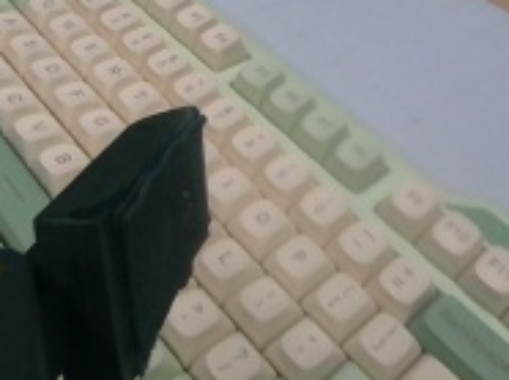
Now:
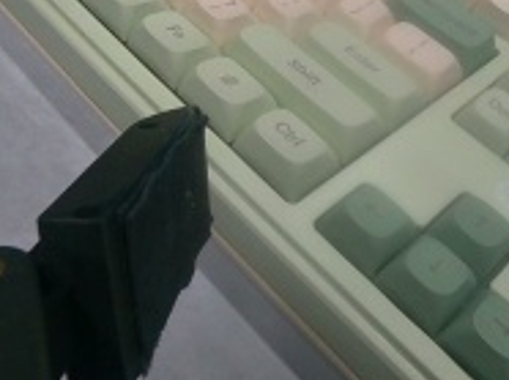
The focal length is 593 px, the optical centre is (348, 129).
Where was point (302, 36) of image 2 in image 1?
out of view
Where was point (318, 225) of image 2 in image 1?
out of view
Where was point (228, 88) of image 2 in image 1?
out of view
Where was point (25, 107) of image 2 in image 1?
out of view
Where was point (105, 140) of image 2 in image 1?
out of view
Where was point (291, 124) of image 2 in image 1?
out of view
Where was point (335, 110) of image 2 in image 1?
out of view
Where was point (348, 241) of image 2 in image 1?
out of view
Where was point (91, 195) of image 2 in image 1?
on the gripper
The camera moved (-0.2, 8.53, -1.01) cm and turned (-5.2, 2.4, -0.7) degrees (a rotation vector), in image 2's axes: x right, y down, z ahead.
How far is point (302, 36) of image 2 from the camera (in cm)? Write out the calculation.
In image 1: out of view, so can't triangulate
Depth ≈ 17.7 cm
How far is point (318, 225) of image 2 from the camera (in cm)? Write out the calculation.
In image 1: out of view, so can't triangulate
Depth ≈ 14.0 cm
